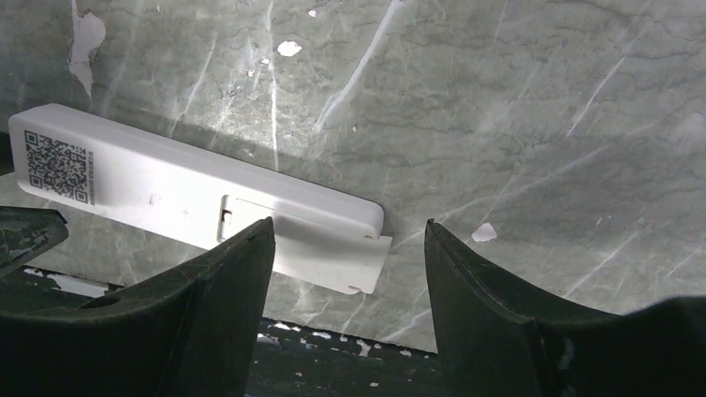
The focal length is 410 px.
A grasp on the square QR-style code requires a jaw opening of about 2.8 cm.
